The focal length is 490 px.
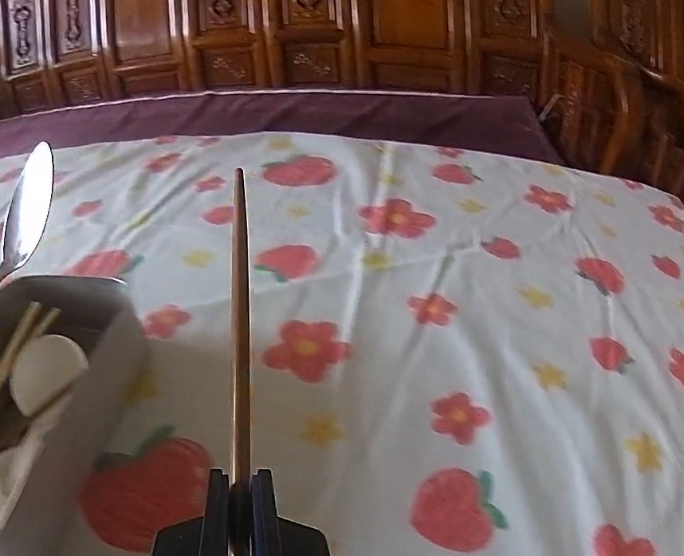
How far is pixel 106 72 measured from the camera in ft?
4.07

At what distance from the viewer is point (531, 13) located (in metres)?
1.00

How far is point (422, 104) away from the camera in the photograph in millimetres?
1030

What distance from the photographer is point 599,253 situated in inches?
16.74

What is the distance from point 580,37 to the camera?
926 millimetres

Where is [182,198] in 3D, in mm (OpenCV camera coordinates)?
(-163, -87, 495)

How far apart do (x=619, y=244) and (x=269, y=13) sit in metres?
1.02

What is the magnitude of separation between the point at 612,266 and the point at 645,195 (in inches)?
8.25

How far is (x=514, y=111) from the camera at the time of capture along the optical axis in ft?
3.31

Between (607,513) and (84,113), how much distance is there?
4.585 ft

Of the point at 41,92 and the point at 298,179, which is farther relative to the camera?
the point at 41,92

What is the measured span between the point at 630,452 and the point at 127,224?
1.559 ft

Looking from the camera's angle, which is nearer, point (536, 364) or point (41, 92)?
point (536, 364)

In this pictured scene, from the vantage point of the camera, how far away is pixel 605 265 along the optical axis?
0.41 meters

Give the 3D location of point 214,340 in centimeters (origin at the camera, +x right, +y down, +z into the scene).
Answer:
(-8.8, 4.3, 33.2)

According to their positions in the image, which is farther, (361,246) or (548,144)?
(548,144)

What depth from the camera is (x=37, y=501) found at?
19.0 centimetres

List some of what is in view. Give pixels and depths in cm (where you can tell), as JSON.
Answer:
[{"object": "flowered tablecloth", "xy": [520, 346], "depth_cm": 33.0}, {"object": "spoon", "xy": [28, 210], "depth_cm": 13.8}, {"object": "utensil box", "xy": [74, 458], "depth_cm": 22.7}, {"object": "long wooden chopstick", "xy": [237, 322]}]
